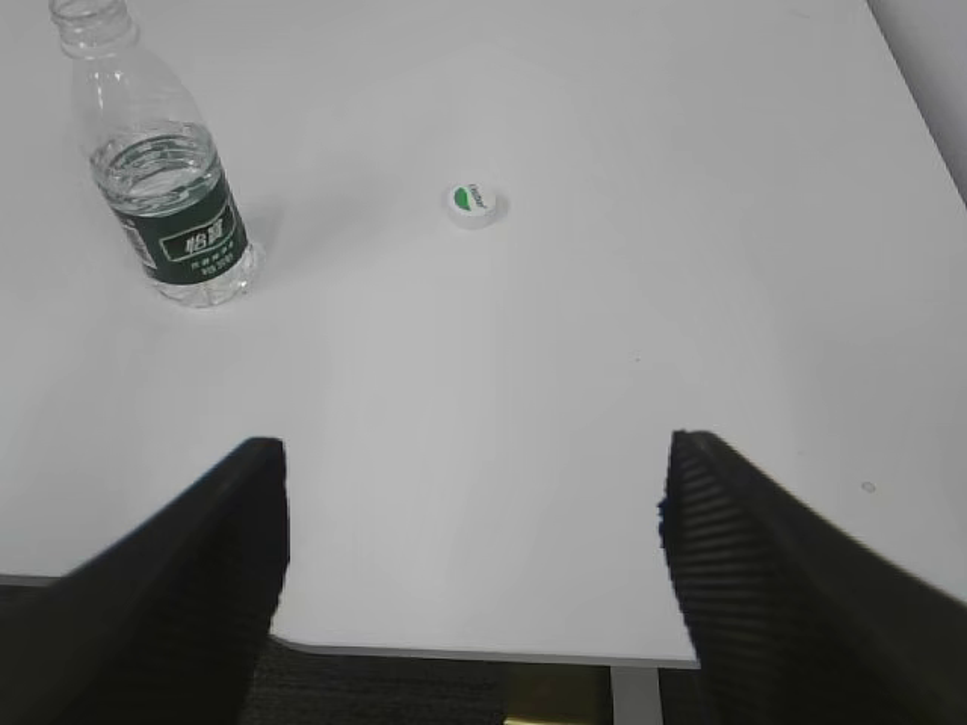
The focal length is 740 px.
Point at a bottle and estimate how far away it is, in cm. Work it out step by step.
Pixel: (159, 172)
Edge pixels: (90, 169), (204, 124)
Size in the image = √((204 − 90)² + (169 − 124)²) = 123 px
True size ≈ 5.6 cm
Distance = focal length × true size ÷ size in the image = 740 × 5.6 ÷ 123 = 33.7 cm
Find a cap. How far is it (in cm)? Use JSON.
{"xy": [473, 203], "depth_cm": 45.9}
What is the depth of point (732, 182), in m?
0.491
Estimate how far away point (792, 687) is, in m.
0.079
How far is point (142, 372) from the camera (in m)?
0.396
